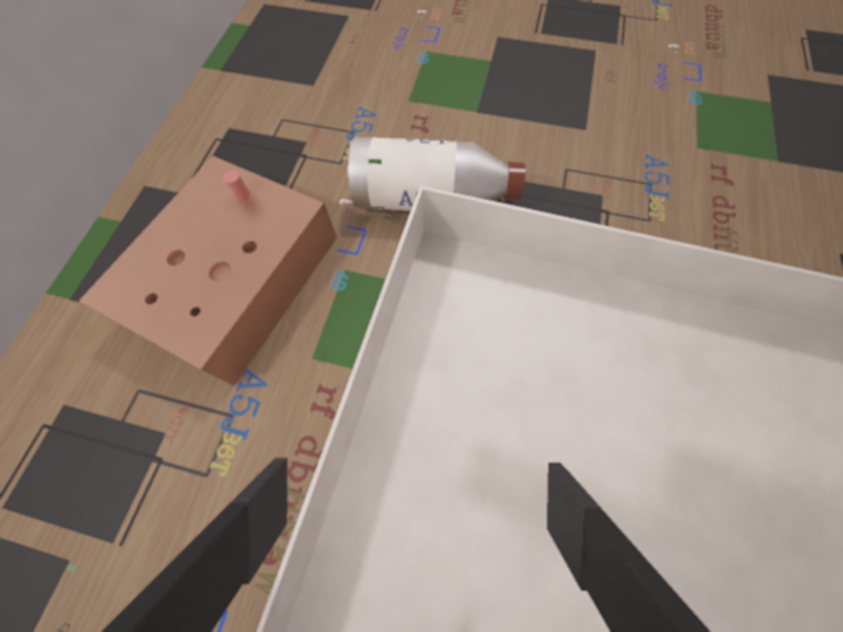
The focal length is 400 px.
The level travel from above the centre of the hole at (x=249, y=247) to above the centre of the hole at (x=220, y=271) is 26 mm.
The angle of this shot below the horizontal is 67 deg.
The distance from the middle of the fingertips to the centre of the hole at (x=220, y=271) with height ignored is 200 mm.
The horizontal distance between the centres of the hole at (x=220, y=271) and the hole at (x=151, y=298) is 48 mm.
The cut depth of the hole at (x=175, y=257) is 5 mm.
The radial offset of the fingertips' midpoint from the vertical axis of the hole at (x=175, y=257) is 233 mm.
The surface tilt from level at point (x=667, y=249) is 88 deg.
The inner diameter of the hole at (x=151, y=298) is 9 mm.
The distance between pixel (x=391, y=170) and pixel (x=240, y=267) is 134 mm.
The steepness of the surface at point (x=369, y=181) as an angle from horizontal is 53 deg.
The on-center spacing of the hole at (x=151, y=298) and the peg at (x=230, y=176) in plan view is 100 mm.
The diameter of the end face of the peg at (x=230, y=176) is 11 mm.
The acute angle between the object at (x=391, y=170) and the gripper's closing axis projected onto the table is 4 deg.
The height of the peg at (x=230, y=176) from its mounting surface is 19 mm.
